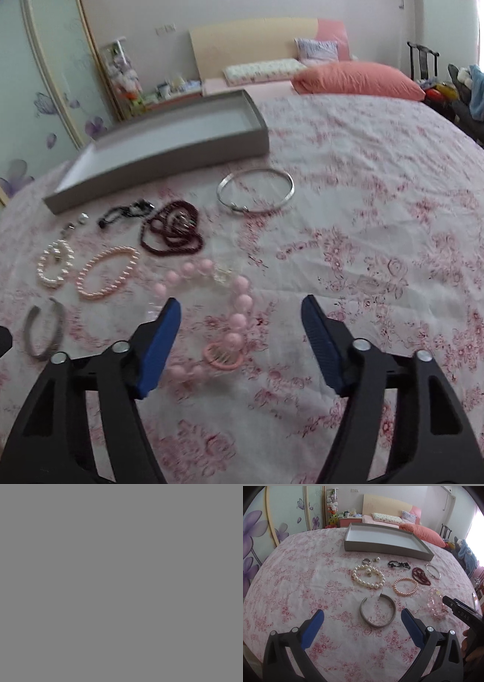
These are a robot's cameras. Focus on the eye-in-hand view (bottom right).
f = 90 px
Prompt: From the orange pillow seen at 422,532, how far is the empty grey tray seen at 387,550, in cm? Tell me briefly.
Response: Close to 118.7 cm.

Prompt: What depth does the camera see the surface at 343,624 at, in cm? Answer in a sentence.
Response: The surface at 343,624 sits about 14.2 cm away.

Prompt: How far is the surface at 297,560 from me, looking through this camera, in cm? Tell me briefly.
Response: Around 22.6 cm.

Prompt: Can you tell me whether the empty grey tray seen at 387,550 or the orange pillow seen at 422,532 is closer to the camera? Answer in a sentence.
Response: It's the empty grey tray.

Prompt: What's the range from the camera to the surface at 346,632, in cm? Answer in a sentence.
Response: It's about 13.4 cm away.

Prompt: The surface at 373,663 is how far from the surface at 302,557, in cm? Tell me briefly.
Response: ~31.4 cm

